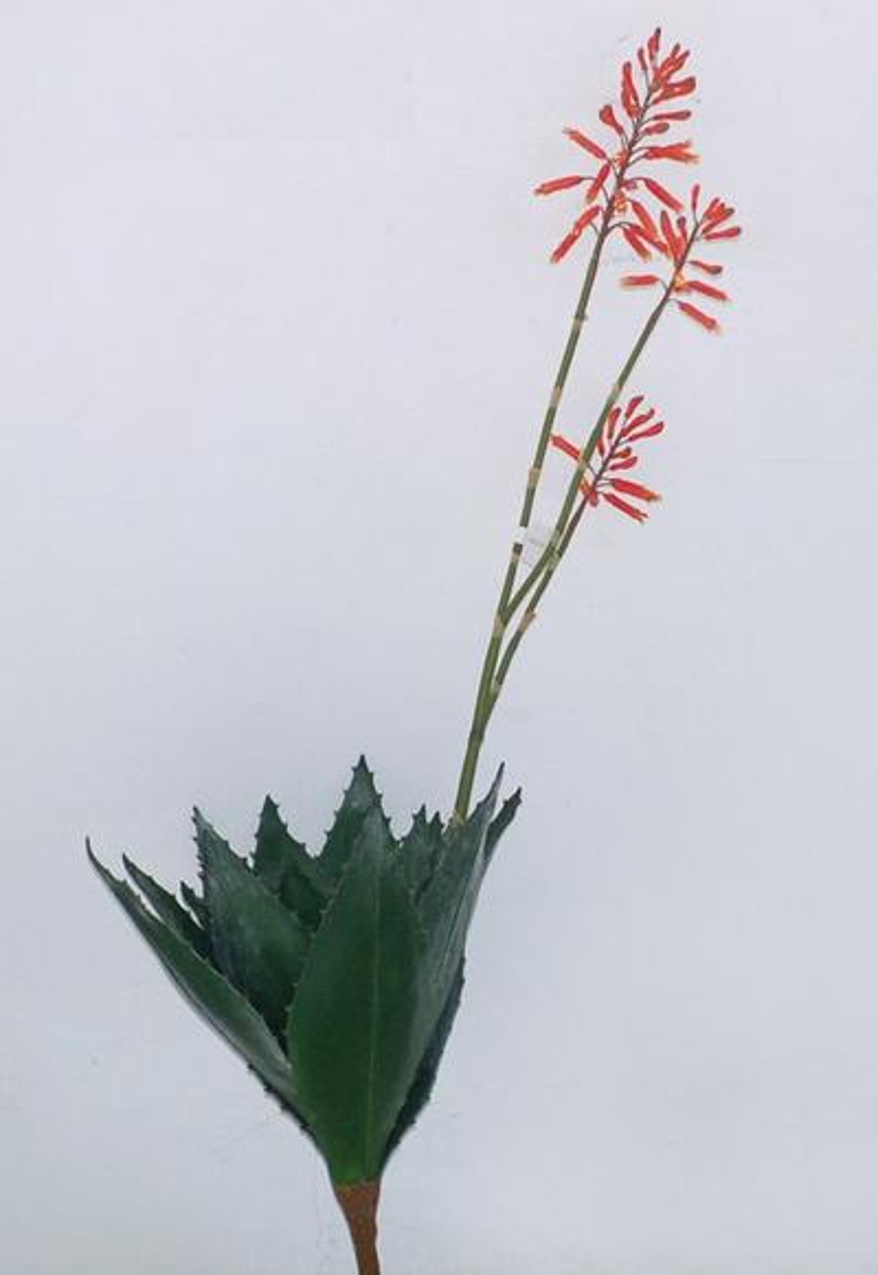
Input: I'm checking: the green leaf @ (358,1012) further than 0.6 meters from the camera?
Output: Yes
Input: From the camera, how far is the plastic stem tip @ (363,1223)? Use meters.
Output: 1.47 meters
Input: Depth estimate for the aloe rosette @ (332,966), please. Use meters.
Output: 1.39 meters
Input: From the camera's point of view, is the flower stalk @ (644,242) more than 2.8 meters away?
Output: No
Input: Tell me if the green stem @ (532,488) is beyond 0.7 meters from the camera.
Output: Yes
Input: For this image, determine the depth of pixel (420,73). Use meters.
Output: 1.66 meters
